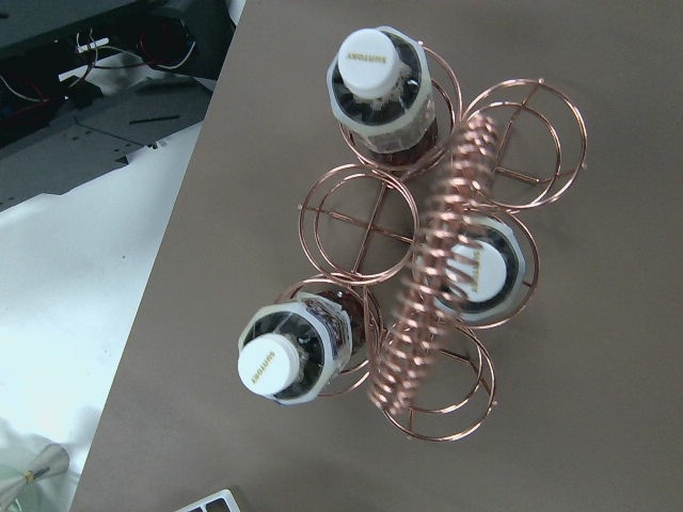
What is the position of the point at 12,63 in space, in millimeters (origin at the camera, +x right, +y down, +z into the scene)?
(-326, -193, 487)

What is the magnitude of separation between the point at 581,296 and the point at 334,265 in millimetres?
224

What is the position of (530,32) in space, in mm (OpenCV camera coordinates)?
(168, -202, 441)

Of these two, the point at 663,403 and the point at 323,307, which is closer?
the point at 323,307

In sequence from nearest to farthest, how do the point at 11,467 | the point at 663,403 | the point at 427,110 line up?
1. the point at 427,110
2. the point at 663,403
3. the point at 11,467

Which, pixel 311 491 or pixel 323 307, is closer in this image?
pixel 323 307

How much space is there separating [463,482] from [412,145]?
318 millimetres

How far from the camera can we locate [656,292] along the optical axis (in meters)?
0.437

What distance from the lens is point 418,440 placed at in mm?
470

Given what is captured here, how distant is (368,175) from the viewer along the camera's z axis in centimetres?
45.9

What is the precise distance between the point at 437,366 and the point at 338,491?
0.513 feet

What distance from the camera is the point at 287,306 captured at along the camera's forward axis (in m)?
0.309

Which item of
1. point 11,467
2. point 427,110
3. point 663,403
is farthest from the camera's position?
point 11,467

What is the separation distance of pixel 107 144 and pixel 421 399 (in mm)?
407

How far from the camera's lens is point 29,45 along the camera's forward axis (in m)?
0.415

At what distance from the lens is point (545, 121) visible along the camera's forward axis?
442mm

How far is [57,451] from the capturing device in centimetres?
60.5

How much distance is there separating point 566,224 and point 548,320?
0.289 ft

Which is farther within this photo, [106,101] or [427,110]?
[106,101]

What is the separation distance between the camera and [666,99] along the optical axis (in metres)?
0.429

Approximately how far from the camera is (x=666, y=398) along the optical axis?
1.441 ft

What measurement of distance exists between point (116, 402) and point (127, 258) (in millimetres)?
174

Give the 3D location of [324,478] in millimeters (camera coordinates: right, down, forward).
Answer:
(-17, 214, 483)
